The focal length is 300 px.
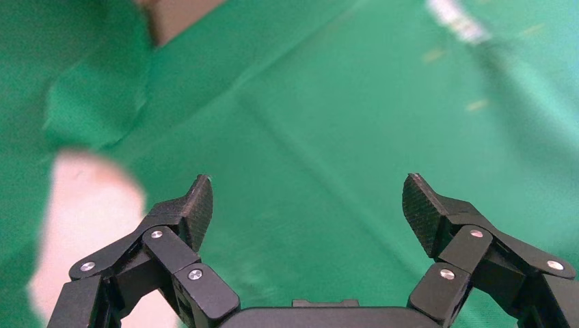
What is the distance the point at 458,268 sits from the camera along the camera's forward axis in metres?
0.09

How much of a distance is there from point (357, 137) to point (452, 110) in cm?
11.0

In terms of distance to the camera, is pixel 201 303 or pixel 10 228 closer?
pixel 201 303

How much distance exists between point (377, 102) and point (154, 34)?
20.7 centimetres

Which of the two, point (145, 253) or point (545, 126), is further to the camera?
point (545, 126)

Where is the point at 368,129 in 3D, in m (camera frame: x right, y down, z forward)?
(0.071, -0.031, 0.270)

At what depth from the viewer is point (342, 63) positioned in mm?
283

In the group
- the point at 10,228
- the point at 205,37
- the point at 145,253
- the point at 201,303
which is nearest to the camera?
the point at 201,303

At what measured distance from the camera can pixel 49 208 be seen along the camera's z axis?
20.1cm

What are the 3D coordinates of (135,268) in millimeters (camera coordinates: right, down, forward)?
(-50, 34, 96)

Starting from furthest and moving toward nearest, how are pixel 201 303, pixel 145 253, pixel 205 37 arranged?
1. pixel 205 37
2. pixel 145 253
3. pixel 201 303

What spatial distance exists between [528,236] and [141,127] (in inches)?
14.02

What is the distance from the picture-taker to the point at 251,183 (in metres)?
0.24

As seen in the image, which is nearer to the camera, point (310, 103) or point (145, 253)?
point (145, 253)

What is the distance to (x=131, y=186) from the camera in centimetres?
21.7

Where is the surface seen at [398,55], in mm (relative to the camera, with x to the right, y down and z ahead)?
(109, -109, 299)

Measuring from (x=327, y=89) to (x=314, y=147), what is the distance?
0.188 ft

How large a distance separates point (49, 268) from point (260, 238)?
139 mm

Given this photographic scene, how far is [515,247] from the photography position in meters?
0.10

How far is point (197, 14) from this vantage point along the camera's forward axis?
0.27 metres

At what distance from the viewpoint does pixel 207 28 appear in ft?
0.86

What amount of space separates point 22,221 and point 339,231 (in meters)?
0.22

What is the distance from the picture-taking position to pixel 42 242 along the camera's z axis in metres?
0.20
